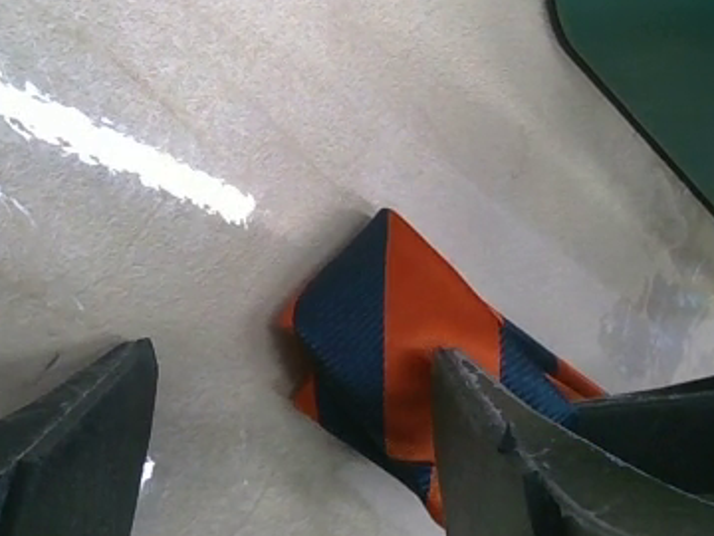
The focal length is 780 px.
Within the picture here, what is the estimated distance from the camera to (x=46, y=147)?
13.5 cm

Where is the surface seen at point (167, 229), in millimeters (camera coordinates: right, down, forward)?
(-38, -8, 152)

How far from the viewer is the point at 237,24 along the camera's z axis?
157 millimetres

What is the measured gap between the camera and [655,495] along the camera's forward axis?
83 mm

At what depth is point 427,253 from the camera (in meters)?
0.177

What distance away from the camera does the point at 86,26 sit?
0.449ft

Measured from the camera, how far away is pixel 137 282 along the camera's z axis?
0.150 m

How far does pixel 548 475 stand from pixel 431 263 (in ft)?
0.301

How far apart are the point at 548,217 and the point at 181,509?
0.443ft

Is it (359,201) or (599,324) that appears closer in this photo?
(359,201)

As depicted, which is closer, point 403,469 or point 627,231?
point 403,469

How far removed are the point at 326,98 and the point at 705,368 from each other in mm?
216

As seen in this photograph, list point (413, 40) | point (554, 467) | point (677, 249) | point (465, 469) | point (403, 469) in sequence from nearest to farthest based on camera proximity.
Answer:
point (554, 467)
point (465, 469)
point (403, 469)
point (413, 40)
point (677, 249)

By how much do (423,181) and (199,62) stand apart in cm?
6.9

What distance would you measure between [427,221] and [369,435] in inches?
2.34

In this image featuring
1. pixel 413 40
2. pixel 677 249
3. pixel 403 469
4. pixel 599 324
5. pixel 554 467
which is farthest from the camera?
pixel 677 249

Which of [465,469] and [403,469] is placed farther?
[403,469]

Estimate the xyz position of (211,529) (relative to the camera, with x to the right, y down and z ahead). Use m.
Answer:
(-0.032, 0.056, 0.168)

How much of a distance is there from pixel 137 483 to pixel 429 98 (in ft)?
0.377

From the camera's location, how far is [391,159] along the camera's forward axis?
0.622 ft

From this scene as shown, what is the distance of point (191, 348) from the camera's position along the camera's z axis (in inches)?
6.27

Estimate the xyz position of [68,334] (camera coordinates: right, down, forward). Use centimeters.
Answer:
(-5.4, 1.2, 14.2)

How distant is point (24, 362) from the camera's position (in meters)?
0.137
